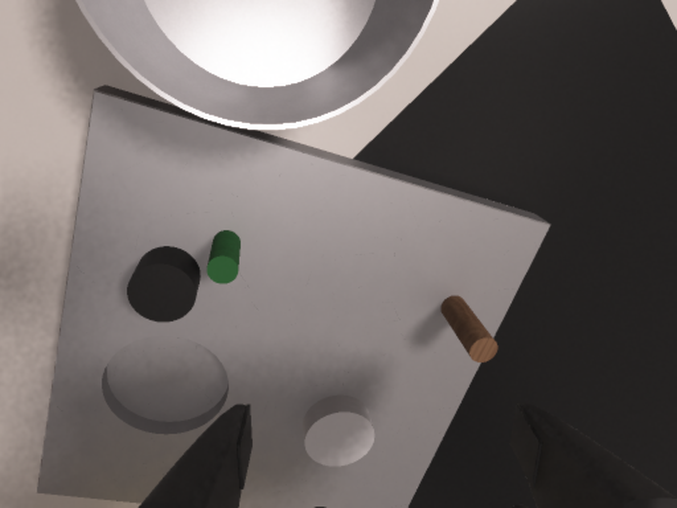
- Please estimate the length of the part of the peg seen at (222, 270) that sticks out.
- 22 mm
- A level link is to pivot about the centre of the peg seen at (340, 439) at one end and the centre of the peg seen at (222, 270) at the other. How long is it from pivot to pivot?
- 94 mm
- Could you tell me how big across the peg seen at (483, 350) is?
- 10 mm
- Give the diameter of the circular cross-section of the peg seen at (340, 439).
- 29 mm
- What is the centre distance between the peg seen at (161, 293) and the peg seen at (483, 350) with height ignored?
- 109 mm
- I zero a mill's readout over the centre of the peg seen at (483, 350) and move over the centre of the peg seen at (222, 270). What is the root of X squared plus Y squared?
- 92 mm
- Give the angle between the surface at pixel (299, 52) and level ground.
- 0°
